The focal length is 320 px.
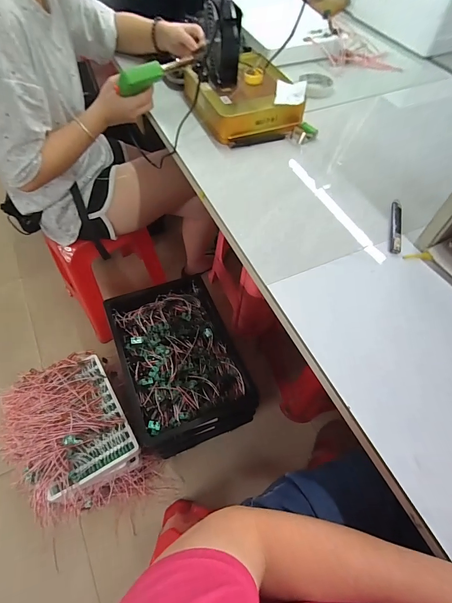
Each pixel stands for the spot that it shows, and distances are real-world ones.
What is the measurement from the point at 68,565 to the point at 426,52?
1704mm

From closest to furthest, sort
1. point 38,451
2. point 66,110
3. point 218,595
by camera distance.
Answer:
point 218,595, point 66,110, point 38,451

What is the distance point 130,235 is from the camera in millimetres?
978

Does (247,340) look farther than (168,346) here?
Yes

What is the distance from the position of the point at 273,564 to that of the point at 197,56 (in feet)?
2.92

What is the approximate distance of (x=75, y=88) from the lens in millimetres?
730

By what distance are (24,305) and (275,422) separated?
1.07 meters

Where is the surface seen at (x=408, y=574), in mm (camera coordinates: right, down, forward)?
(152, 227, 253)

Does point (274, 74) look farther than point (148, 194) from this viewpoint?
No

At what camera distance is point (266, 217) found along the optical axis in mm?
571

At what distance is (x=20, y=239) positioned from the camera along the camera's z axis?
1.41 meters

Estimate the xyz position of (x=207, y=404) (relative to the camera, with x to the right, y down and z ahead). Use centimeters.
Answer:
(-5.0, 27.3, 81.7)

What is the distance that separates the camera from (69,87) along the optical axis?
70.1cm

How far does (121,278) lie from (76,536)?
0.95 m

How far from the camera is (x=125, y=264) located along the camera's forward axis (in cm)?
150.2

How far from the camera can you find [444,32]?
0.90 metres

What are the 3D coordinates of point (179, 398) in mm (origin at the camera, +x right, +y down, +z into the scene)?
(-123, 257, 819)

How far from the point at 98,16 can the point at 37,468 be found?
3.641ft

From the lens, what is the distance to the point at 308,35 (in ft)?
2.91

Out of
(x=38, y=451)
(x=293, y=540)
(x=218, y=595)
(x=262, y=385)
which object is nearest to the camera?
(x=218, y=595)

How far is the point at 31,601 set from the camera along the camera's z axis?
0.82 metres

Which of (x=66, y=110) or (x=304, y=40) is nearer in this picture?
(x=66, y=110)

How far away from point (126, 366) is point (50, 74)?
64.4cm
